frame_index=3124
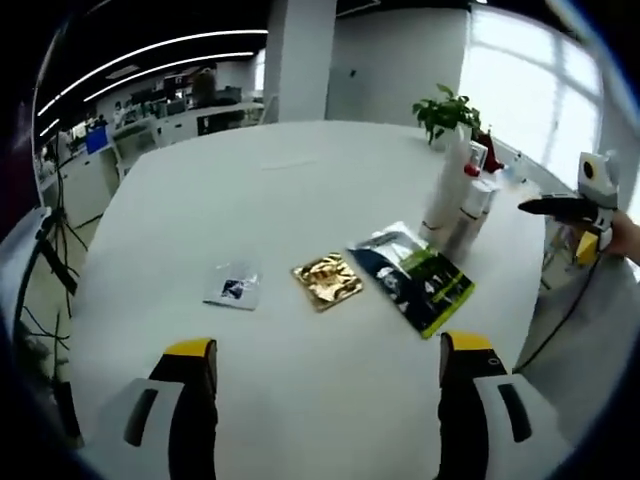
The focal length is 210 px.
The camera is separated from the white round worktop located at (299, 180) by 427 mm.
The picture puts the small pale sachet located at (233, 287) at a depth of 219 mm.
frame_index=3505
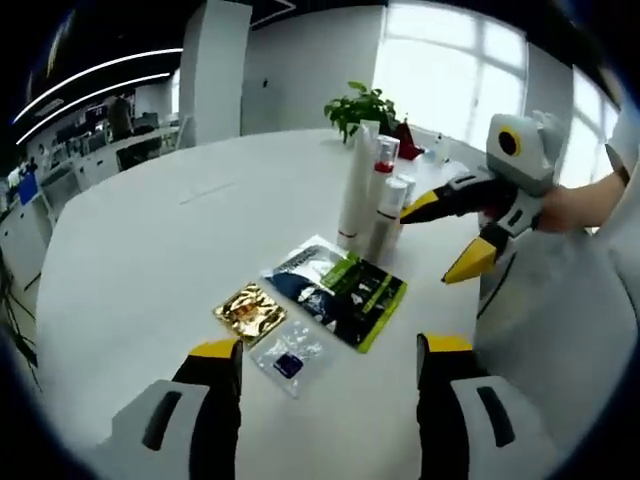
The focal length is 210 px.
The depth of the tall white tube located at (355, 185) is 254 mm.
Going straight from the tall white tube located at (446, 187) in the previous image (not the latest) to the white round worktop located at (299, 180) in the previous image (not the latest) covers 289 mm.
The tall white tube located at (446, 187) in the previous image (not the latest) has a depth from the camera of 238 mm.
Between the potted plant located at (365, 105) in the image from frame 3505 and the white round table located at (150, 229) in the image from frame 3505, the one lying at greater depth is the potted plant.
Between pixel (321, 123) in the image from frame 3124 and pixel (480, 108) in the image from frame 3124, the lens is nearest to pixel (321, 123) in the image from frame 3124.
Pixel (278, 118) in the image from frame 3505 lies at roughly 2833 mm from the camera.
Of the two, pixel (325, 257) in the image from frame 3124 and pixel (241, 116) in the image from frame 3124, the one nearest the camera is pixel (325, 257) in the image from frame 3124.
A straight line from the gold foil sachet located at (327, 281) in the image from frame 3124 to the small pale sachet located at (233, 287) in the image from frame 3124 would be 107 mm long.
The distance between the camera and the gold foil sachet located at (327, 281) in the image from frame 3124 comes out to 238 mm.
